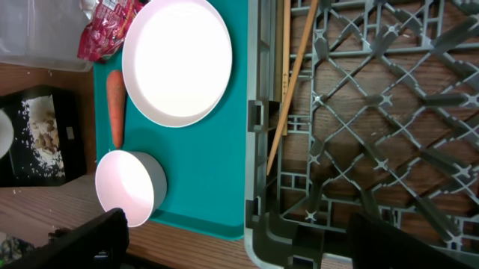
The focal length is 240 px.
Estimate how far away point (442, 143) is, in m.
0.25
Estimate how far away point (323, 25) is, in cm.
27.5
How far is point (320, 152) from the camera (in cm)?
23.5
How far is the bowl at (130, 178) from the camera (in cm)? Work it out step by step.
Real span ≈ 12.0 cm
Opposite edges: (98, 164), (160, 204)
Span in the image = √((160 − 98)² + (204 − 164)²) = 74 px
Depth = focal length × real span / span in the image = 240 × 12.0 / 74 = 38.9 cm
